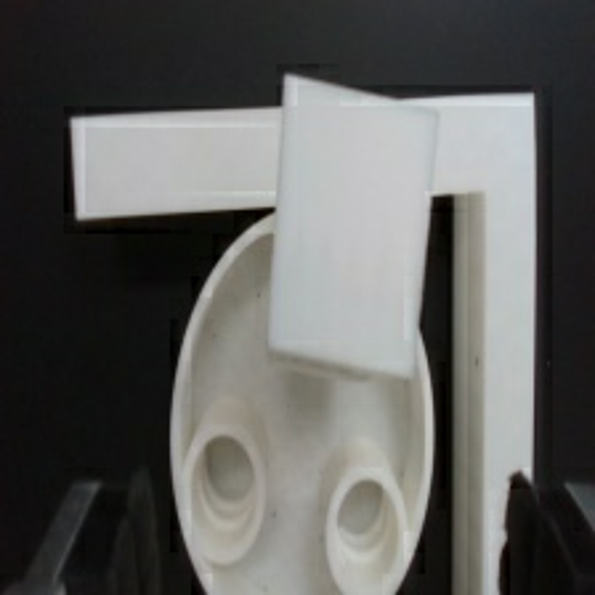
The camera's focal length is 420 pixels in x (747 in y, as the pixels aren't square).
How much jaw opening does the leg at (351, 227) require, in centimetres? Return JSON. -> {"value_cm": 3.4}
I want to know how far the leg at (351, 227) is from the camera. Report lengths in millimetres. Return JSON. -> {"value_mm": 96}
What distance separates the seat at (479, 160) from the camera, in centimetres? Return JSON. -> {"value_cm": 15.7}
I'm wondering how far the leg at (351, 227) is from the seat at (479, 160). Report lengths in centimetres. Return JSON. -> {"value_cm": 8.4}
